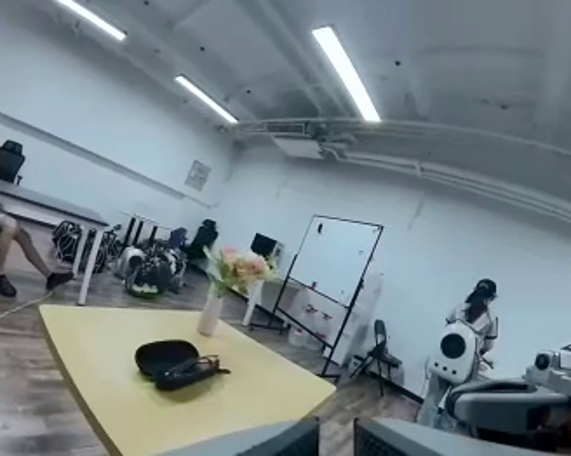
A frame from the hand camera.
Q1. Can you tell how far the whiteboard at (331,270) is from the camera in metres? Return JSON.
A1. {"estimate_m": 2.92}

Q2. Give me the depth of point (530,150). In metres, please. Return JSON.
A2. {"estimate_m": 2.74}

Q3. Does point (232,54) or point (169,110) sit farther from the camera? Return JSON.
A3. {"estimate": "point (169,110)"}

